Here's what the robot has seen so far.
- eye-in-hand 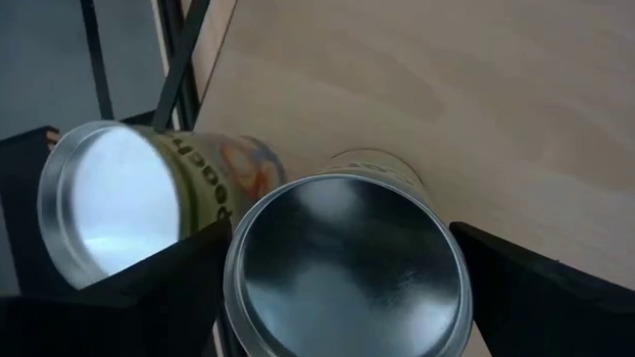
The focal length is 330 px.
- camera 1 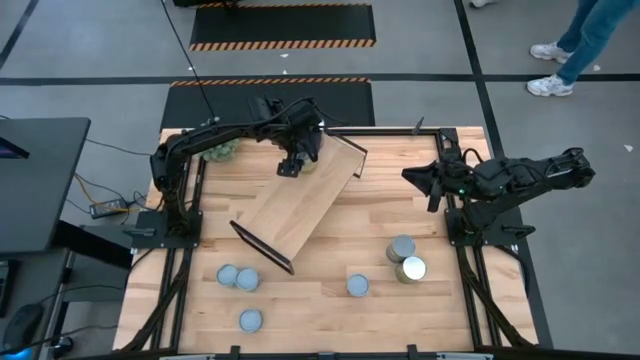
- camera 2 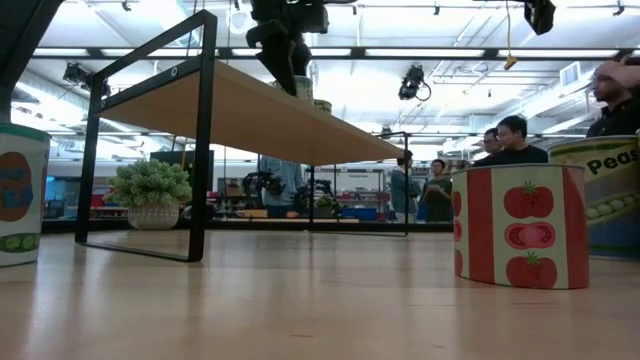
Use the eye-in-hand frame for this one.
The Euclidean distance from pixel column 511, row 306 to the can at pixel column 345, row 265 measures 4.2 cm.
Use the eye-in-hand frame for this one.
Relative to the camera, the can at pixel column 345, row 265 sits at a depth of 9.4 cm.
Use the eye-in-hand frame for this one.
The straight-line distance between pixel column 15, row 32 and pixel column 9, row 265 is 114.7 cm.
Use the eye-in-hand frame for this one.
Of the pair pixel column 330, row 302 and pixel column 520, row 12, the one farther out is pixel column 520, row 12.
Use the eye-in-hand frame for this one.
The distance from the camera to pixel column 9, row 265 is 158.8 cm.
